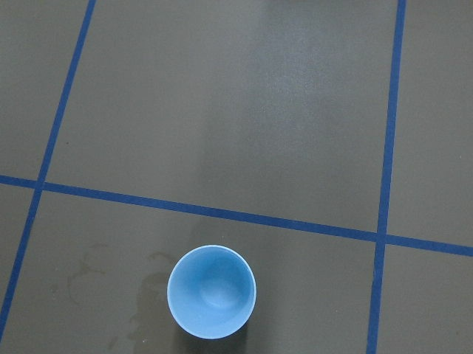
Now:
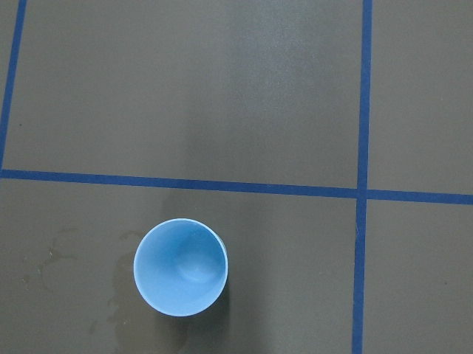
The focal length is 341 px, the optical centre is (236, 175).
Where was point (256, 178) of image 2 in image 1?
[282, 214]
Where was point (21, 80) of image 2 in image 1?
[72, 103]
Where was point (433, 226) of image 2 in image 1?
[448, 275]
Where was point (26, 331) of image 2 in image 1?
[47, 340]
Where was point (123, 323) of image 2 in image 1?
[142, 341]
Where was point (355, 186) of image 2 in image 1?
[375, 230]
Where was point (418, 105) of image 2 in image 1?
[438, 160]
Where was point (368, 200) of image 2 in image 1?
[387, 245]
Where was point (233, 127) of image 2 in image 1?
[264, 164]
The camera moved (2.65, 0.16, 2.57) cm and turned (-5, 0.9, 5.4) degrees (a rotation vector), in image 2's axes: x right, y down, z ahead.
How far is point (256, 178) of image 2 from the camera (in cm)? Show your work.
In image 1: (282, 214)
Lens distortion: small
Corrected for the turn = (282, 214) rotated by (5, -0.9, -5.4) degrees = (278, 180)
Shift in x = 278 - 256 = 22 px
Pixels from centre = 278 - 236 = 42 px
Depth = (focal length * move right - pixels from centre * move ahead) / shift = (341 * 2.65 - 42 * 2.57) / 22 = (903.65 - 107.94) / 22 = 795.71 / 22 = 36.2 cm
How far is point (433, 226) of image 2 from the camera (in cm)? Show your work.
In image 1: (448, 275)
Lens distortion: small
Corrected for the turn = (448, 275) rotated by (5, -0.9, -5.4) degrees = (444, 223)
Shift in x = 444 - 433 = 11 px
Pixels from centre = 444 - 236 = 208 px
Depth = (focal length * move right - pixels from centre * move ahead) / shift = (341 * 2.65 - 208 * 2.57) / 11 = (903.65 - 534.56) / 11 = 369.09 / 11 = 33.6 cm
